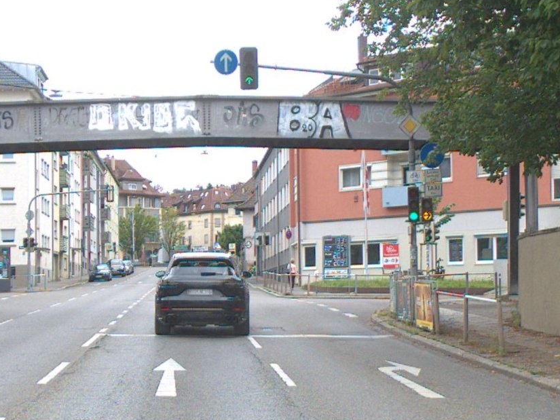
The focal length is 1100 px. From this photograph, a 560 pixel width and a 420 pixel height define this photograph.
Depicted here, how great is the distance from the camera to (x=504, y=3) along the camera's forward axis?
17100 mm

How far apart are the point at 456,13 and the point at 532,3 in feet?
6.98

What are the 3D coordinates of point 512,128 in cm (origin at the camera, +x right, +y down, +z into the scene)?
(452, -151, 2184)

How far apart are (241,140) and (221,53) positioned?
713cm

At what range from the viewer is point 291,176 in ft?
229

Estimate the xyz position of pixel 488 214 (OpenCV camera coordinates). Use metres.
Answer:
(10.73, 0.27, 57.41)

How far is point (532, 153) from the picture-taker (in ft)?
78.0

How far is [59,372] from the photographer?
1493 centimetres

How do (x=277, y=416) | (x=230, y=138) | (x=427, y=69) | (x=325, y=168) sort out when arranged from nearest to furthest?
(x=277, y=416) < (x=427, y=69) < (x=230, y=138) < (x=325, y=168)

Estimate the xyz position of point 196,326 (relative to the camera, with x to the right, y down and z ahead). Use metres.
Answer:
(-1.70, 2.27, 22.18)

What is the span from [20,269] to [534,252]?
54860 millimetres

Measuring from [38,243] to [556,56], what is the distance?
55195 millimetres

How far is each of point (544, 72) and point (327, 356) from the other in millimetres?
5469

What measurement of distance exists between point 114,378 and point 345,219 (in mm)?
49275

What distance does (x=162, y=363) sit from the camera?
1643cm

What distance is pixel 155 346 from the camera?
19.6 m

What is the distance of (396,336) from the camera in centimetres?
2282

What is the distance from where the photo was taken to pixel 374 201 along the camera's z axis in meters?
62.0

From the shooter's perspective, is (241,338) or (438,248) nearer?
(241,338)

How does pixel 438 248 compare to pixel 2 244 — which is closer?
pixel 438 248

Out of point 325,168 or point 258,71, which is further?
point 325,168

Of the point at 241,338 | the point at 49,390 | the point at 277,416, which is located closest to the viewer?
the point at 277,416

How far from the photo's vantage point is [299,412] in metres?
11.2
